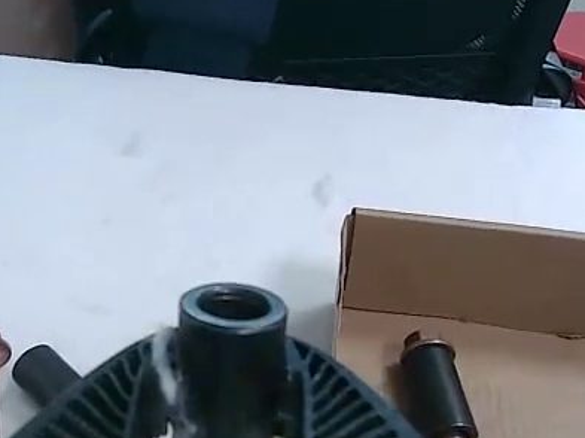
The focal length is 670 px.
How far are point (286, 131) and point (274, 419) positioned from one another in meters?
0.379

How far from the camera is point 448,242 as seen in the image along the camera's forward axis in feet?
1.002

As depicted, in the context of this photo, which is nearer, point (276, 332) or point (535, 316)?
point (276, 332)

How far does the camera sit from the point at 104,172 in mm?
426

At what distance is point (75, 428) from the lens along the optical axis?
0.098 metres

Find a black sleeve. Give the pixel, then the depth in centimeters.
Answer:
(232, 429), 11.9 centimeters

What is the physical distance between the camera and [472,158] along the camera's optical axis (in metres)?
0.488

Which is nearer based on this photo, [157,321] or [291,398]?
[291,398]

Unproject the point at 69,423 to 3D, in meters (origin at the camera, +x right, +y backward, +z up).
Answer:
(-0.034, -0.100, -0.031)

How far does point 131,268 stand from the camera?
1.178 feet

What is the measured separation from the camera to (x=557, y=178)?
1.571ft

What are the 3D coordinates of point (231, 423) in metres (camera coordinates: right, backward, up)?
(-0.011, -0.118, -0.036)

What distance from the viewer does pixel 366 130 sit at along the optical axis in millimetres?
502

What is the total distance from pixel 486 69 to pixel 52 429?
0.840m

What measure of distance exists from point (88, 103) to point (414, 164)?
240mm

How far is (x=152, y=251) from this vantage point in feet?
1.220

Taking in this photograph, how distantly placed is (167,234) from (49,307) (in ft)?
0.270

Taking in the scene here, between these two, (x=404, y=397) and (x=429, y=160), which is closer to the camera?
(x=404, y=397)
